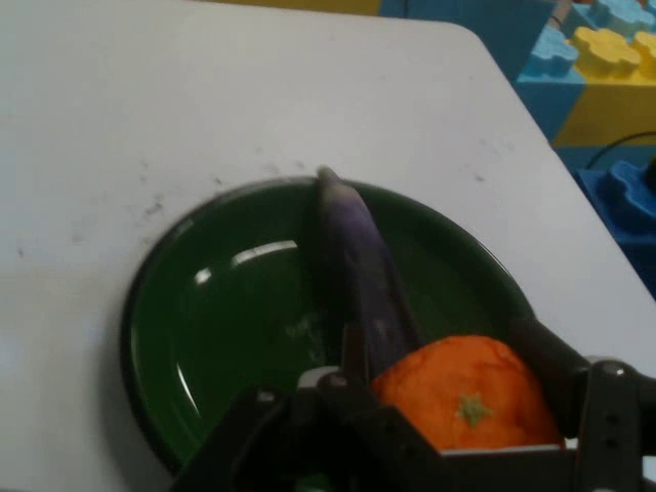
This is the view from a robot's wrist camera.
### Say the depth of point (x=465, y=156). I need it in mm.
About 503 millimetres from the camera.

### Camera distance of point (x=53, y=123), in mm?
About 422 millimetres.

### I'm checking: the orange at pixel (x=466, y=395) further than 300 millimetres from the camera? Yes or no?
No

